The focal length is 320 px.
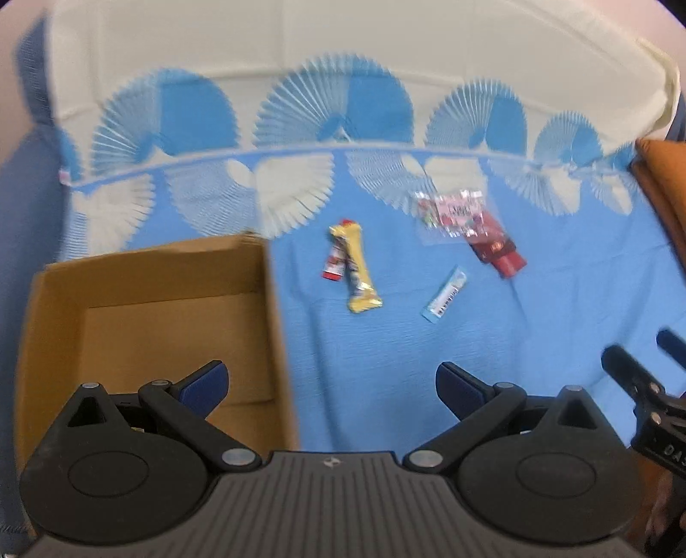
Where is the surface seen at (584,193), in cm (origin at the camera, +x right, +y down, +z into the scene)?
(58.5, -21.8, 55.3)

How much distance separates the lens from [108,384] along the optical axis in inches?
11.52

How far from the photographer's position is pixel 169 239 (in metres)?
0.425

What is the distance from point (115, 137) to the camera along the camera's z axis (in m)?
0.383

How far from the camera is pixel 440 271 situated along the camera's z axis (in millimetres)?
432

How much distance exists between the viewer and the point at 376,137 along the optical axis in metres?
0.500

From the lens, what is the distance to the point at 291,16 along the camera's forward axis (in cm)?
33.7

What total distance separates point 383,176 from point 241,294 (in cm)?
30.4

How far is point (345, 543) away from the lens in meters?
0.038

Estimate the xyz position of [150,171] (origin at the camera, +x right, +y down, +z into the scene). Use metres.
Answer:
(-0.293, -0.182, 0.423)

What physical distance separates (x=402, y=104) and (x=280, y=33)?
234 mm

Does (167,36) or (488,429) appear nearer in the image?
(488,429)

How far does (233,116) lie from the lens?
425mm

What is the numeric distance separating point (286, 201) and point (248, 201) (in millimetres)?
58

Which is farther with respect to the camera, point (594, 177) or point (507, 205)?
point (594, 177)

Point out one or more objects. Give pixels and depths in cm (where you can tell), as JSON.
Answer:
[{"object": "clear candy bag", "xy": [452, 211]}, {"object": "small red packet", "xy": [335, 268], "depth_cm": 42.1}, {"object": "open brown cardboard box", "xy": [265, 326]}, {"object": "yellow wrapped bar", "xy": [357, 274], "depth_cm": 39.7}, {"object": "blue fan-patterned cloth", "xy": [385, 364], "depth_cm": 36.3}, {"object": "pale blue stick", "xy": [443, 294], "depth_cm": 41.5}]

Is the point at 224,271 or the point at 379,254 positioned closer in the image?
the point at 224,271

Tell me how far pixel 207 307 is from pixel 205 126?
283 mm
